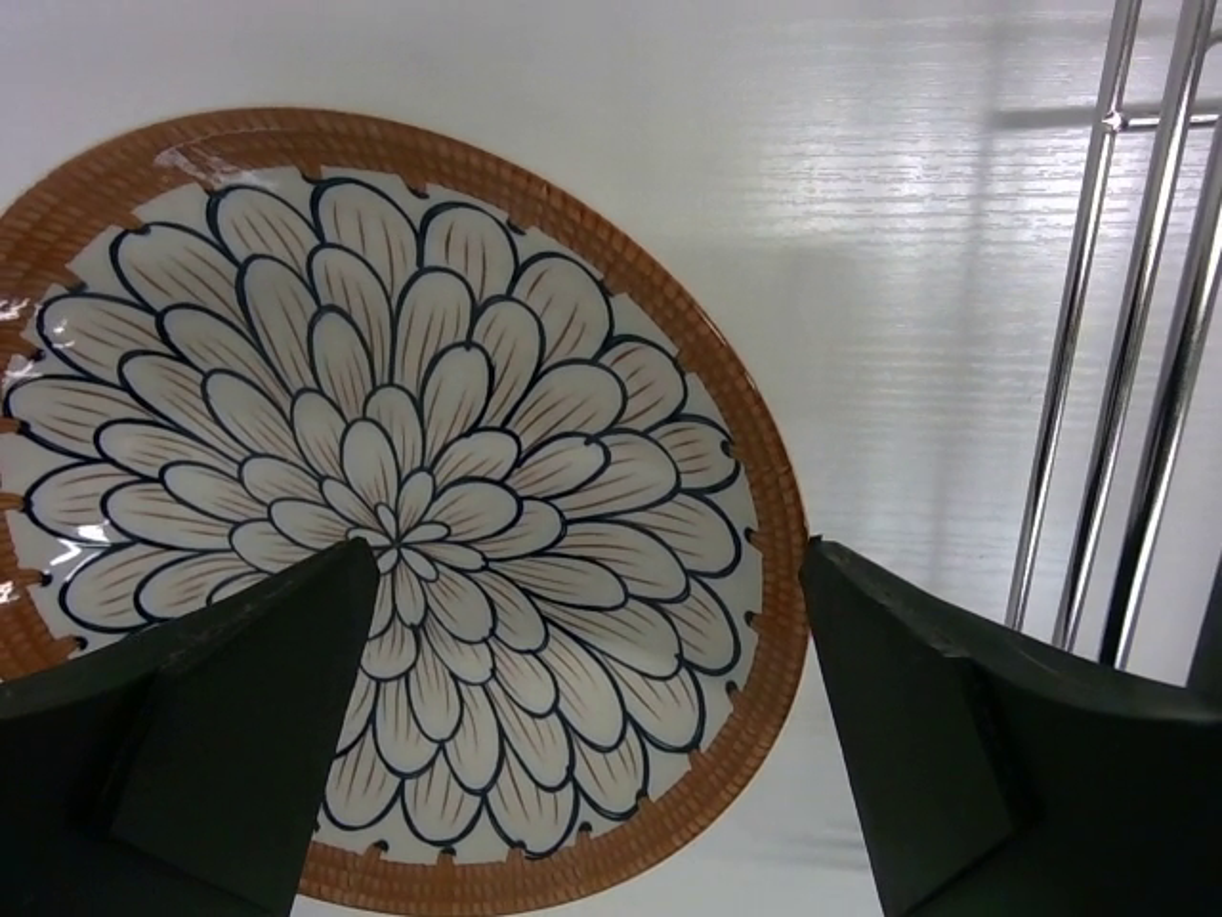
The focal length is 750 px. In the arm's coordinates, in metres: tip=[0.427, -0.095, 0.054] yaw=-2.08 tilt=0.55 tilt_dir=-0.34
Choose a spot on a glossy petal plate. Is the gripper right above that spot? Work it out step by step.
Glossy petal plate: at (298, 333)
Where the gripper would land: (603, 491)
Error right in the picture: about -0.072 m
Error up in the picture: about 0.038 m
Picture right, in the arm's axes = (cos(yaw), sin(yaw)) = (cos(-2.08), sin(-2.08)) = (-0.487, -0.873)
Picture up, in the arm's axes = (-sin(yaw), cos(yaw)) = (0.873, -0.487)
Move = error right * picture right + error up * picture up = -0.072 * (-0.487, -0.873) + 0.038 * (0.873, -0.487) = (0.068, 0.044) m
Goal = tip + move = (0.427, -0.095) + (0.068, 0.044) = (0.495, -0.051) m
Distance to move = sqrt(0.068^2 + 0.044^2) = 0.081 m
Lined up (within 0.02 m)? 0.081 >= 0.02, so no
